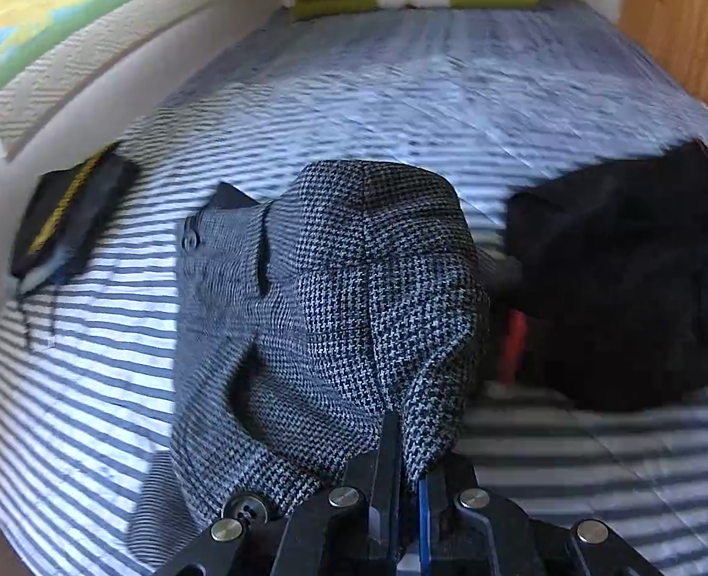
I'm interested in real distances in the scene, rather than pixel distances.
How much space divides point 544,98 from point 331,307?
536 millimetres

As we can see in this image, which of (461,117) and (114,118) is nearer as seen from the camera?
(461,117)

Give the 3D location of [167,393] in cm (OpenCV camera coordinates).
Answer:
(-17.9, 9.3, 31.8)

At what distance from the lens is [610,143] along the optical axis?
382 mm

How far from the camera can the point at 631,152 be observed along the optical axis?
36.5cm

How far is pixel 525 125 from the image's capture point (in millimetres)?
426

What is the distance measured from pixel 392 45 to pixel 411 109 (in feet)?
1.269

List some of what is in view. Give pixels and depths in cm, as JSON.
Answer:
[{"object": "striped bed", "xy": [653, 483], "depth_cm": 17.4}, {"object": "houndstooth pants", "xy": [347, 293], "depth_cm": 12.3}]

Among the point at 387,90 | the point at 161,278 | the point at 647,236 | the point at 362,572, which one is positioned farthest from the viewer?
the point at 387,90

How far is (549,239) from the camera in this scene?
286 millimetres

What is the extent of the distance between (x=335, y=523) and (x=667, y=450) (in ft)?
0.864

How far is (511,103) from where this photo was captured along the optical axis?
1.530 feet

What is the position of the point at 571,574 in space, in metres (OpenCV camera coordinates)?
(0.039, 0.053, 0.047)

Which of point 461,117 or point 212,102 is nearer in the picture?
point 461,117

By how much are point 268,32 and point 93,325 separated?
4.036ft

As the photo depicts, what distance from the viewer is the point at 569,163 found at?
368 millimetres

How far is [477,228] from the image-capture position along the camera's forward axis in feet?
1.106

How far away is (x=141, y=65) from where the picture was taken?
2.617 ft
